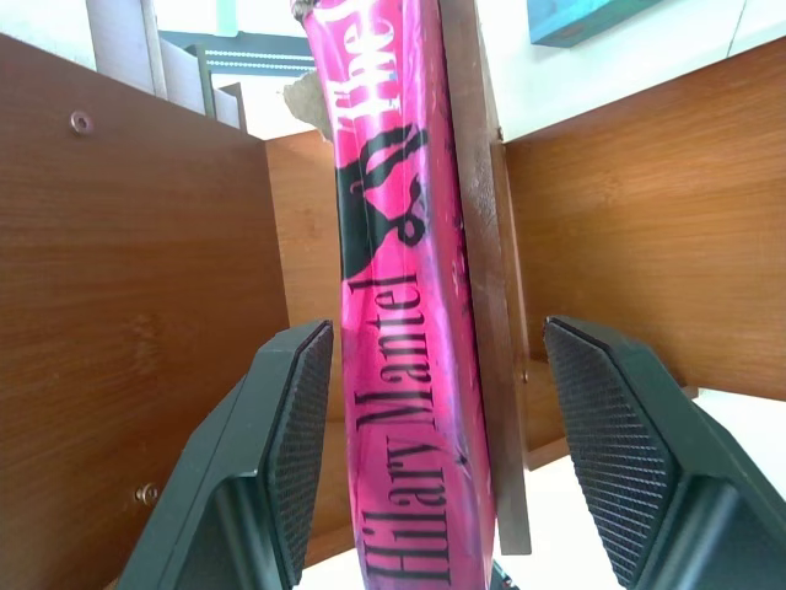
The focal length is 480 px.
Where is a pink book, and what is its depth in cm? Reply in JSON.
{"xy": [413, 368], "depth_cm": 9.6}
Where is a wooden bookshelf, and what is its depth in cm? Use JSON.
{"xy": [147, 309], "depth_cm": 19.6}
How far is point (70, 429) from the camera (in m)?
0.158
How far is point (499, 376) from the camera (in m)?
0.109
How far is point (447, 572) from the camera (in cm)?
9.6
